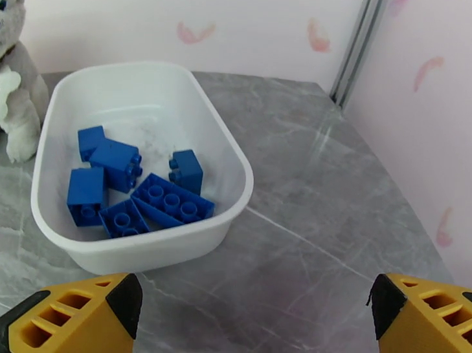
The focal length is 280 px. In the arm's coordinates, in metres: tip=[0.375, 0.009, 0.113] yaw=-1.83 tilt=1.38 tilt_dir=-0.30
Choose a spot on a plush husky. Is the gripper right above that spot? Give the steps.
Plush husky: at (28, 86)
Going straight down, the gripper lands at: (225, 345)
Offset right in the image ~ -0.261 m
Offset up in the image ~ 0.181 m
Image right, in the arm's axes = (cos(yaw), sin(yaw)) = (cos(-1.83), sin(-1.83)) = (-0.256, -0.967)
Image up, in the arm's axes = (-sin(yaw), cos(yaw)) = (0.967, -0.256)
Move = offset right * image right + offset up * image up = -0.261 * (-0.256, -0.967) + 0.181 * (0.967, -0.256) = (0.242, 0.206) m
Goal = tip + move = (0.375, 0.009) + (0.242, 0.206) = (0.617, 0.215) m
Length of the move = sqrt(0.242**2 + 0.206**2) = 0.318 m
Lined up (within 0.02 m)? 0.318 >= 0.02, so no
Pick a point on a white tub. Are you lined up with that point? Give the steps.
White tub: at (153, 106)
Going straight down, the gripper lands at: (225, 345)
Offset right in the image ~ -0.117 m
Offset up in the image ~ 0.261 m
Image right, in the arm's axes = (cos(yaw), sin(yaw)) = (cos(-1.83), sin(-1.83)) = (-0.256, -0.967)
Image up, in the arm's axes = (-sin(yaw), cos(yaw)) = (0.967, -0.256)
Move = offset right * image right + offset up * image up = -0.117 * (-0.256, -0.967) + 0.261 * (0.967, -0.256) = (0.282, 0.046) m
Goal = tip + move = (0.375, 0.009) + (0.282, 0.046) = (0.657, 0.055) m
Length of the move = sqrt(0.282**2 + 0.046**2) = 0.286 m
Lined up (within 0.02 m)? 0.286 >= 0.02, so no
